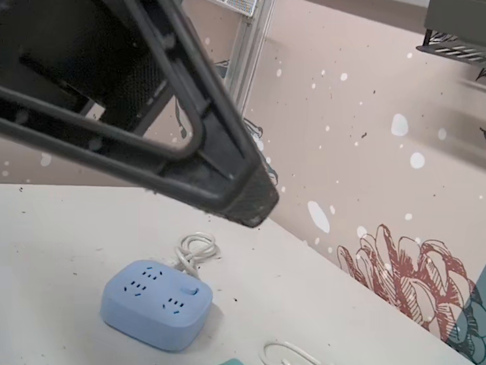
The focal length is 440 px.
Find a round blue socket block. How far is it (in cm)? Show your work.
Position in the image: (157, 314)
Endpoints: (106, 283), (203, 325)
Size in the image = sqrt((203 - 106)**2 + (325 - 283)**2) = 106 px
True size ~ 10.3 cm
Depth = focal length * true size / size in the image = 440 * 10.3 / 106 = 42.8 cm
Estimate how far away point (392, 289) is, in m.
0.709
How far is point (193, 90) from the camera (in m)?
0.099
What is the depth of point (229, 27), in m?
0.854
